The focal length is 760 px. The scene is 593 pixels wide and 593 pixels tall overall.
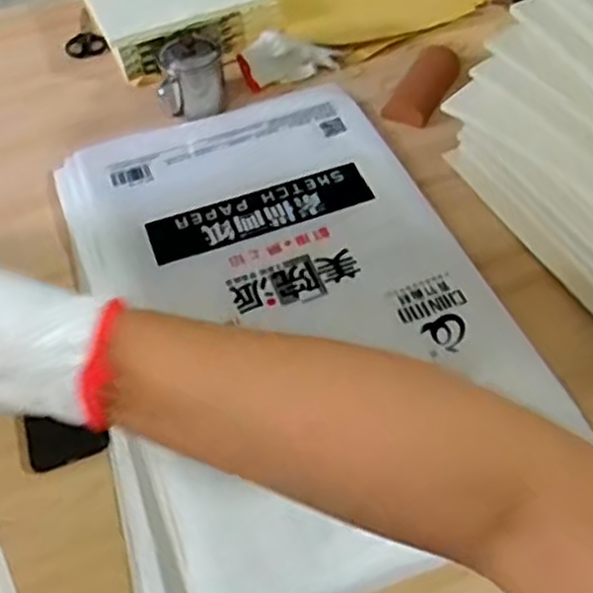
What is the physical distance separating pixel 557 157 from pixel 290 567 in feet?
1.57

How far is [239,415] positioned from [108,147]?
2.648 feet

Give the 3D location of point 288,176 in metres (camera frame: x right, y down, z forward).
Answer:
(-0.010, -0.159, 0.988)

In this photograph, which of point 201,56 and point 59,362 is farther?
point 201,56

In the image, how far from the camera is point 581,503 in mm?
300

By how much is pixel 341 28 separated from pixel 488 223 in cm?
51.1

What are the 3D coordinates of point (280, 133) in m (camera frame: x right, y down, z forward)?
(-0.022, -0.225, 1.036)

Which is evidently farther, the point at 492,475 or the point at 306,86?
the point at 306,86

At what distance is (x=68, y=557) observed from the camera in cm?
71.9

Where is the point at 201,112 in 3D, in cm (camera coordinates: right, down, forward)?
(-13.6, -26.3, 107.3)

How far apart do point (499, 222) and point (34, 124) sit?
0.76m

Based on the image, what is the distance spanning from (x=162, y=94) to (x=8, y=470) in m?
0.55

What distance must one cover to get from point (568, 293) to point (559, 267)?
31 millimetres

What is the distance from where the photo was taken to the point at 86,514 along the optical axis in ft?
2.41

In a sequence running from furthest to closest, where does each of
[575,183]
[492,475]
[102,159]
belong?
[102,159] > [575,183] > [492,475]

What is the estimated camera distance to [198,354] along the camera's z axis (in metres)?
0.32

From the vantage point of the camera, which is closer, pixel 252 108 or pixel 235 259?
pixel 235 259

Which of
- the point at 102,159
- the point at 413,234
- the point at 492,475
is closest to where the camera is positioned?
the point at 492,475

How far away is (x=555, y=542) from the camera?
297 mm

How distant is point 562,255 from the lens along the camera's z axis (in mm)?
847

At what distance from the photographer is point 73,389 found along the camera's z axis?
1.071 ft

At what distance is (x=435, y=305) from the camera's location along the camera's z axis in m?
0.84

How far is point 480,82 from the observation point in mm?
857
